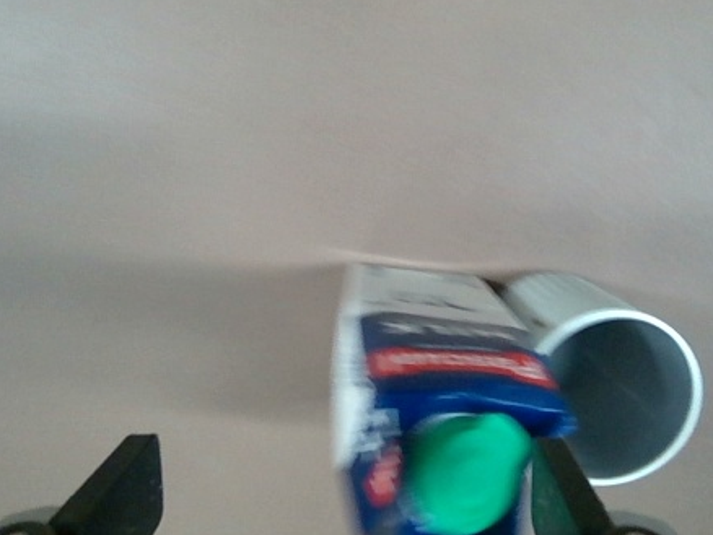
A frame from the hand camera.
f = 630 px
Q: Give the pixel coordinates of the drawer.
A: The camera can't see the drawer from here.
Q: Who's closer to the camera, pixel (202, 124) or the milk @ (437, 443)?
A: Going with the milk @ (437, 443).
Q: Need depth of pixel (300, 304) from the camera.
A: I'd say 0.372 m.
